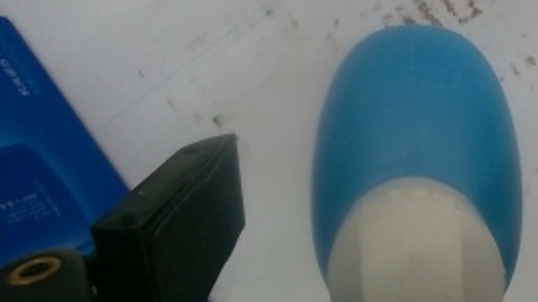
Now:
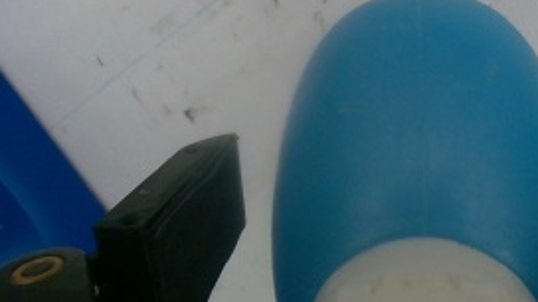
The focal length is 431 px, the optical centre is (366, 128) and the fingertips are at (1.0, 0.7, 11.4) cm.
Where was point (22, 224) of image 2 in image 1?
[75, 212]
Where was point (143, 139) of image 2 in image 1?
[175, 142]
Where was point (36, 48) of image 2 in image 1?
[85, 62]
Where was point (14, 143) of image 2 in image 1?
[66, 143]
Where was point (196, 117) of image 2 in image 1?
[223, 123]
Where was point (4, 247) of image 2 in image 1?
[63, 231]
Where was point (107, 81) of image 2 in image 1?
[146, 92]
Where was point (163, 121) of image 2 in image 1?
[193, 127]
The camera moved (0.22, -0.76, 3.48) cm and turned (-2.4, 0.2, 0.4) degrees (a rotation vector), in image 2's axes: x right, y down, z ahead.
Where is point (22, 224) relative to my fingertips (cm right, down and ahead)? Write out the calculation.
Match in image 1: (75, 212)
Lens distortion: small
Corrected for the turn = (75, 212) rotated by (2.4, -0.2, -0.4) degrees = (75, 196)
Parallax in x = 75 − 22 = 53 px
Pixels from centre = 75 − 366 = -291 px
Depth = (focal length × move right − pixels from centre × move ahead) / parallax = (431 × 0.22 − (-291) × 3.48) / 53 = (94.82 − (-1012.68)) / 53 = 1107.5 / 53 = 20.9 cm
Right of the camera ≈ -16.9 cm
Down from the camera ≈ 4.7 cm
From the fingertips = (right, down, depth) − fingertips = (-16.9, 4.7, 20.9) − (1.0, 0.7, 11.4) = (-17.9, 4.0, 9.5) cm
Between the fingers? no
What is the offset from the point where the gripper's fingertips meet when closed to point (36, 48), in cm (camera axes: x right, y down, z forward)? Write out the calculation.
Match in image 1: (85, 62)
Lens distortion: small
Corrected for the turn = (85, 62) rotated by (2.4, -0.2, -0.4) degrees = (80, 45)
Parallax in x = 80 − 36 = 44 px
Pixels from centre = 80 − 366 = -286 px
Depth = (focal length × move right − pixels from centre × move ahead) / parallax = (431 × 0.22 − (-286) × 3.48) / 44 = (94.82 − (-995.28)) / 44 = 1090.1 / 44 = 24.8 cm
Right of the camera ≈ -19.2 cm
Down from the camera ≈ -4.7 cm
From the fingertips = (right, down, depth) − fingertips = (-19.2, -4.7, 24.8) − (1.0, 0.7, 11.4) = (-20.2, -5.4, 13.4) cm
Between the fingers? no
